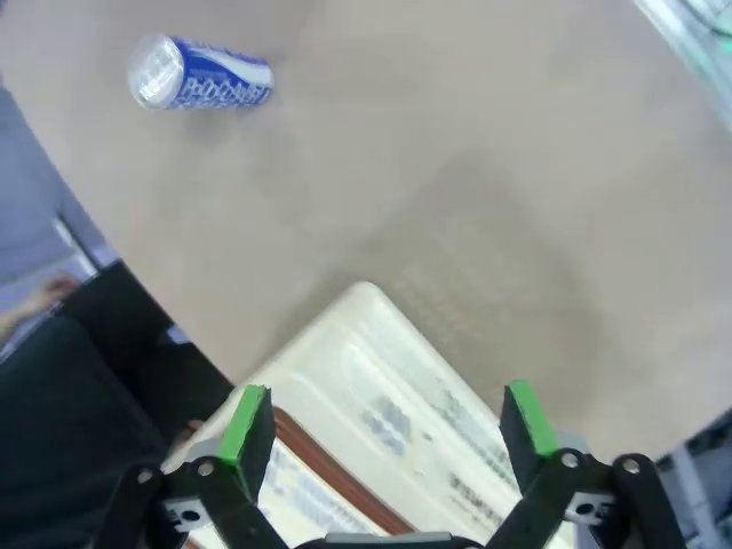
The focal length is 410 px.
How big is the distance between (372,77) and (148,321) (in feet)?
2.319

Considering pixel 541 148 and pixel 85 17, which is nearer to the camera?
pixel 541 148

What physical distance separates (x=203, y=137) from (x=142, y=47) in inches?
5.76

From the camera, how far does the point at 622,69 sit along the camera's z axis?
25.8cm

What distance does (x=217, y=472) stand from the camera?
92mm

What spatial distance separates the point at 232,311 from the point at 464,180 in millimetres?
286

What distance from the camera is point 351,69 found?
325 millimetres

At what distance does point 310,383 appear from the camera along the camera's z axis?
24.1 cm

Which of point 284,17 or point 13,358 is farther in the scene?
point 13,358

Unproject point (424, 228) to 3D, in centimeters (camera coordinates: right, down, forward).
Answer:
(5.3, -4.7, 35.7)

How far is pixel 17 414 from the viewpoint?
484 millimetres

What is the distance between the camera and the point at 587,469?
0.285ft

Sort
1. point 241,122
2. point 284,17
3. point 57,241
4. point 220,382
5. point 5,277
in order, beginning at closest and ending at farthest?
1. point 284,17
2. point 241,122
3. point 220,382
4. point 5,277
5. point 57,241

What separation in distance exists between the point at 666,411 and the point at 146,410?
82.6 centimetres

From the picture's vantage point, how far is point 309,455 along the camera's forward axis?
212 mm

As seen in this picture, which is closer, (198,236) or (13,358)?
(198,236)

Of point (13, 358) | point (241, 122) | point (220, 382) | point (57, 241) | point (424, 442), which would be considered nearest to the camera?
point (424, 442)

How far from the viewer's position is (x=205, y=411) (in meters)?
0.773

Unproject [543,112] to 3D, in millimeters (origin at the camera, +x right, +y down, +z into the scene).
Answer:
(144, -137, 293)

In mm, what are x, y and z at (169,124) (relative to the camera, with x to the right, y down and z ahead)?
(-210, -171, 392)

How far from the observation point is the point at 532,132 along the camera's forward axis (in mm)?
302

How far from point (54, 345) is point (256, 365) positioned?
0.458 metres

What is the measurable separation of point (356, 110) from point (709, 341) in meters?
0.406
